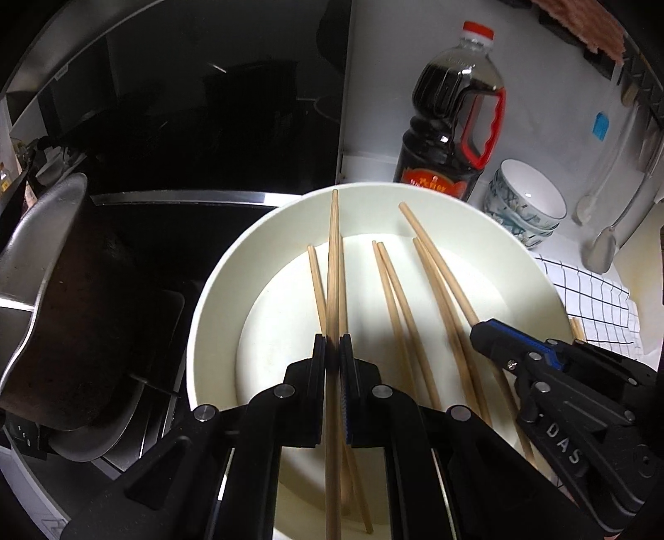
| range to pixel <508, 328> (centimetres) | 12.2 |
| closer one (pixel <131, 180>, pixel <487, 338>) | pixel <487, 338> |
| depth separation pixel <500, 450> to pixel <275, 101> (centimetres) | 16.3 |
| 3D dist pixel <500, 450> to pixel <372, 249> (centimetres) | 20.8 |
